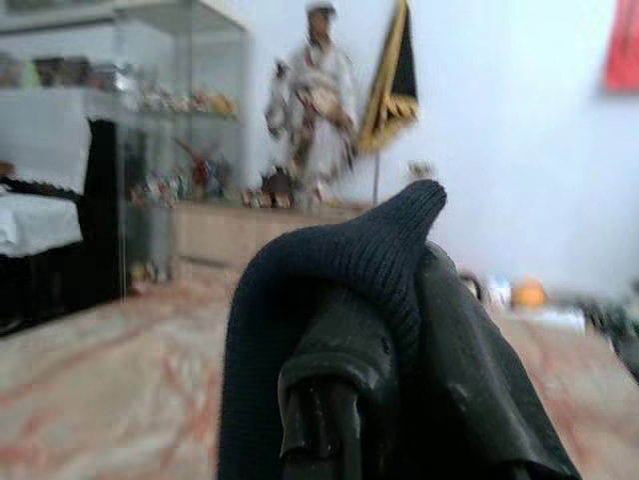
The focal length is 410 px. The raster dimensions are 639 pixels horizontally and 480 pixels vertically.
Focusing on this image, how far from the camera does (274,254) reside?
7.8 cm

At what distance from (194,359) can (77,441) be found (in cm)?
20.5

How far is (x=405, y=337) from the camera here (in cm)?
6.1

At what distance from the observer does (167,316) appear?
781mm

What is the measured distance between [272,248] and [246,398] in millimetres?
34

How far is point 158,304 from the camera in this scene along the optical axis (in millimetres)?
841

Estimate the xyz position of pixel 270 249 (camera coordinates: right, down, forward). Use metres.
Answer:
(-0.010, 0.002, 0.080)

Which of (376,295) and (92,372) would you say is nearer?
(376,295)

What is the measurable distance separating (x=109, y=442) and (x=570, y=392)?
63.6cm

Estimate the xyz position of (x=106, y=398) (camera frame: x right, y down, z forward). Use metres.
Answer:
(-0.256, 0.192, 0.477)

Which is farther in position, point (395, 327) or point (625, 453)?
point (625, 453)

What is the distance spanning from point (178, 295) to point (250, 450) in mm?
874

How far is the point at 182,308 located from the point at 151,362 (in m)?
0.259

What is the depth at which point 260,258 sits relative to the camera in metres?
0.084

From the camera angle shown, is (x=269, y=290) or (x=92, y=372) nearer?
(x=269, y=290)

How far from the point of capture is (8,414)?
1.416ft

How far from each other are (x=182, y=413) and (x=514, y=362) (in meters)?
0.479

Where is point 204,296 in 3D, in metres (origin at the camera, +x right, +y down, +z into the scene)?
(-0.264, 0.133, 0.916)

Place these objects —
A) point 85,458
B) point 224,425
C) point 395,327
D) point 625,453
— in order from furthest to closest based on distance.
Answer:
point 625,453 → point 85,458 → point 224,425 → point 395,327

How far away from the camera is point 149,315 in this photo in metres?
0.778

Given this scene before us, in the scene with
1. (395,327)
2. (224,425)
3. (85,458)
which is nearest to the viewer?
(395,327)

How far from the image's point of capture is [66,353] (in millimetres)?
577

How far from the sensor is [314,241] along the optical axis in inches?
2.86
